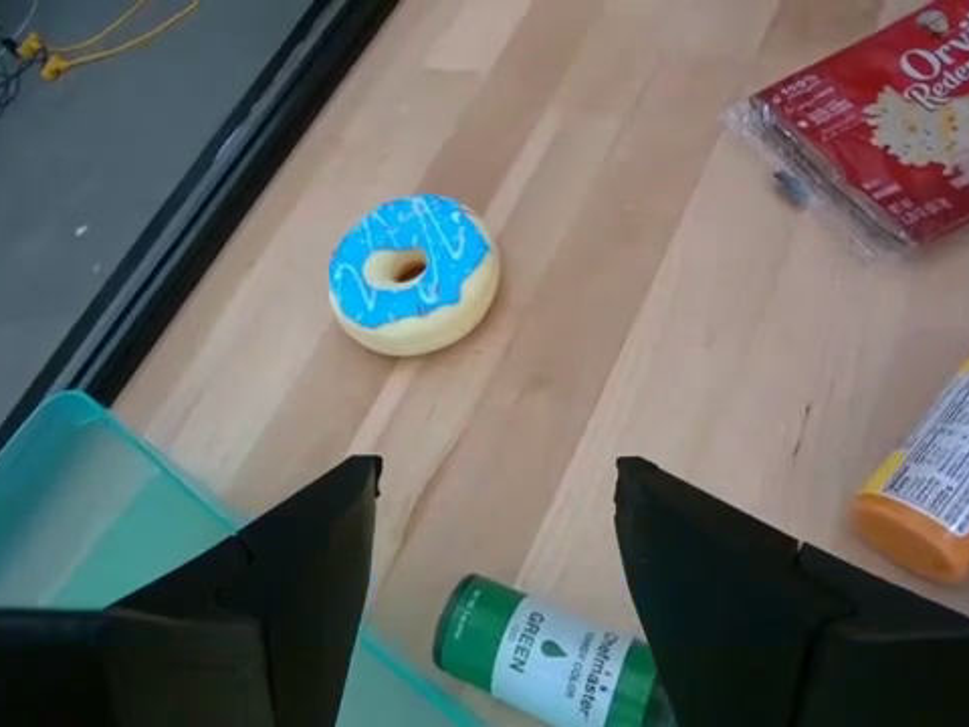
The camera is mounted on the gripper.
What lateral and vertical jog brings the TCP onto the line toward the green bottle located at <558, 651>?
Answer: right 0.028 m, down 0.095 m
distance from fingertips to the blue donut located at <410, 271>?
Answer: ~0.217 m
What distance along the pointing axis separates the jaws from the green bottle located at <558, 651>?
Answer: ~0.063 m
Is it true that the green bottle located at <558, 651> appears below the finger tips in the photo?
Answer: yes
